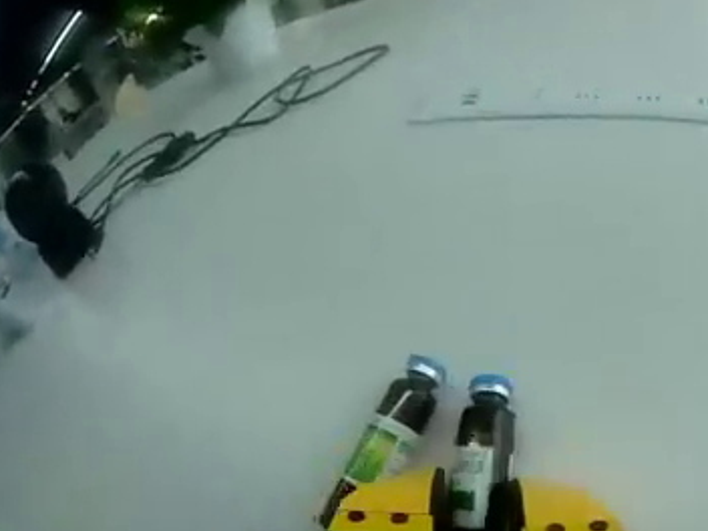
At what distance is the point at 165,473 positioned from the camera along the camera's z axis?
0.184m

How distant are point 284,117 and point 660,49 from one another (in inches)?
14.18

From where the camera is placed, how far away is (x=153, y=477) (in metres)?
0.185

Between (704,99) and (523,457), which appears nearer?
(523,457)

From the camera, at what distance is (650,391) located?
11.1cm

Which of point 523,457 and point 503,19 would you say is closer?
point 523,457

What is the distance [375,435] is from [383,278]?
89 millimetres

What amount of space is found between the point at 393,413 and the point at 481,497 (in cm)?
4.3

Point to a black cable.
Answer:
[232, 125]

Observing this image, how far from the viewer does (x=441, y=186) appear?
23.2 centimetres

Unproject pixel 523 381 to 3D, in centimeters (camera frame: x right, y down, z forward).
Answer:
(5.8, 4.1, 13.7)

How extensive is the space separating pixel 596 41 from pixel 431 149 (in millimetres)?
205

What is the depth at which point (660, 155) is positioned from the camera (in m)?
0.177

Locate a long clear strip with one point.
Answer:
(620, 113)

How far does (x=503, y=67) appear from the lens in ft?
1.024

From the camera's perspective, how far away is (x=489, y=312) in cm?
16.3

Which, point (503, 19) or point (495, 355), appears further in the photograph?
point (503, 19)

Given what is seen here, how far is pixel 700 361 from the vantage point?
10.7 cm

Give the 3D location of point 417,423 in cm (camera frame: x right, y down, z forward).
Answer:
(1.9, 5.1, 13.1)
